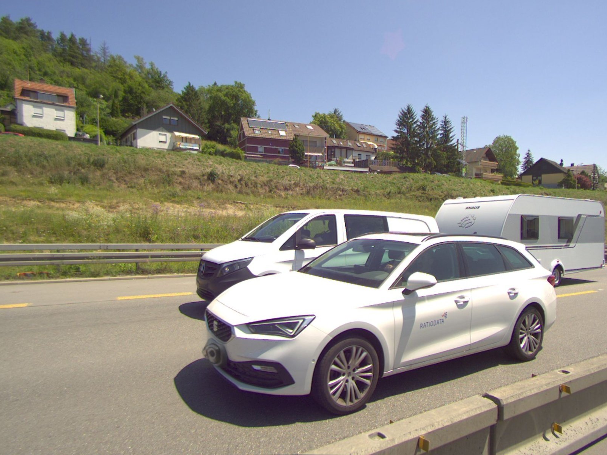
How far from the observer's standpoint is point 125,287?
28.0ft

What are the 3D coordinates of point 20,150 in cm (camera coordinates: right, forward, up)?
(-2378, 3158, 623)

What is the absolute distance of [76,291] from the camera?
8118 mm

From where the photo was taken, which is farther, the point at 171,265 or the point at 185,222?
the point at 185,222

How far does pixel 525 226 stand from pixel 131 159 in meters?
36.3

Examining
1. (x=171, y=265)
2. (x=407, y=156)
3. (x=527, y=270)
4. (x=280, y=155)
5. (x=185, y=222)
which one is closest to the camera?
(x=527, y=270)

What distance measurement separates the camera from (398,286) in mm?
3660

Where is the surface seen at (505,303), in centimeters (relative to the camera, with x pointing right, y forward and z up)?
(223, 411, -81)

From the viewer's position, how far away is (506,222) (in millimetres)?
9938

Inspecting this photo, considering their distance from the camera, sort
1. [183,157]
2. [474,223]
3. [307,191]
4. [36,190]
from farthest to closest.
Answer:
[307,191] > [183,157] > [36,190] > [474,223]

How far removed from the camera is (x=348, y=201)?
153 feet

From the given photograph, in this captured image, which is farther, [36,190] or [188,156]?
[188,156]

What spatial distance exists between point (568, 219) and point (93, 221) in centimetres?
1718

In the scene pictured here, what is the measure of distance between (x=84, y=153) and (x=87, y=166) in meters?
1.38

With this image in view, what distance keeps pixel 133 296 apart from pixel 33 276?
13.3 feet

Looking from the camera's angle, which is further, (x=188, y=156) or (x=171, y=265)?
(x=188, y=156)

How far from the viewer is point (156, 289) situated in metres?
8.37

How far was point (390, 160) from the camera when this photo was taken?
7671 centimetres

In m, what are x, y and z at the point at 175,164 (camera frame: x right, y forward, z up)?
(-13.79, 40.32, 6.53)

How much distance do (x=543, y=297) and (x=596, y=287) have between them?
735 cm

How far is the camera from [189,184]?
3868 cm

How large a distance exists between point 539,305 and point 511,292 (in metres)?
0.70

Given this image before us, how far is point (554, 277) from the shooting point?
477 cm
